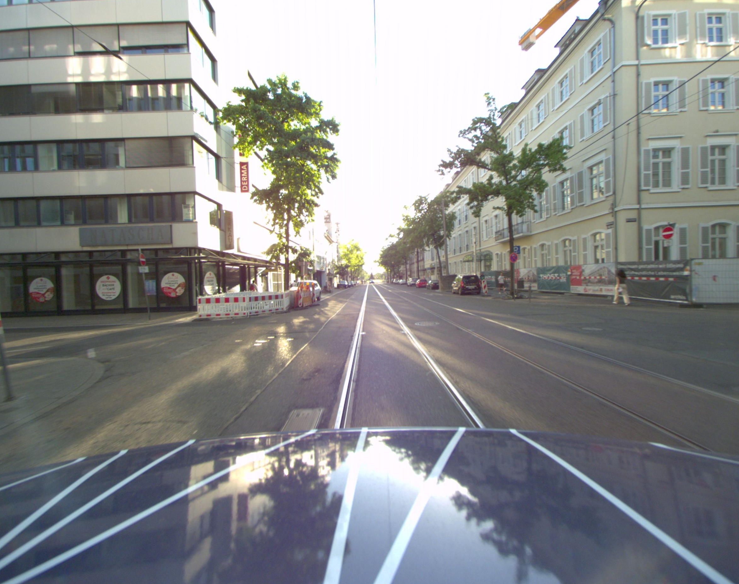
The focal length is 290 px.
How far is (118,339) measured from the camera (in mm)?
9511

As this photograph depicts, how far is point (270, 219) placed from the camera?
16.9 metres

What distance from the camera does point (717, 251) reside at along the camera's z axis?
51.2 feet

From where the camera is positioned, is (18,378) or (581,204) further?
(581,204)

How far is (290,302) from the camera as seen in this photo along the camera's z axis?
57.7 ft

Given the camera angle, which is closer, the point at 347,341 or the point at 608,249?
the point at 347,341

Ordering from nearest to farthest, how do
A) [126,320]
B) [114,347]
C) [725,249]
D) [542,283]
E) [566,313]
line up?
[114,347] → [566,313] → [126,320] → [725,249] → [542,283]

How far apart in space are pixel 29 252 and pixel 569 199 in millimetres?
32849

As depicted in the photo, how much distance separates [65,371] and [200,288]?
441 inches

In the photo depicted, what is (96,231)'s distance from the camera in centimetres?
1528

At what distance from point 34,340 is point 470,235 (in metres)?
39.1

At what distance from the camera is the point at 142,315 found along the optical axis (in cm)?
1612

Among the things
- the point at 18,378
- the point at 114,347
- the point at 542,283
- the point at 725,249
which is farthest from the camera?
the point at 542,283

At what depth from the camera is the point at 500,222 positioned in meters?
29.4

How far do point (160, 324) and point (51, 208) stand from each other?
10.4 m

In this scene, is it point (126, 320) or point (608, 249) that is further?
point (608, 249)

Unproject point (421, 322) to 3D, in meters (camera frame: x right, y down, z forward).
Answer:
(1.93, 1.15, 10.89)

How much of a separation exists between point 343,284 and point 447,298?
36775mm

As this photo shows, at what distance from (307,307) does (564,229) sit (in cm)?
1830

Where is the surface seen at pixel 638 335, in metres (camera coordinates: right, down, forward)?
(6.97, 1.11, 7.63)

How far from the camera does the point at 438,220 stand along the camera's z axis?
37.8m

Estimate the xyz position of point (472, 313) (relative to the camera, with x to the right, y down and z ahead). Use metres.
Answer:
(4.64, 0.97, 13.12)

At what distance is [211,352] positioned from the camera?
7.31m
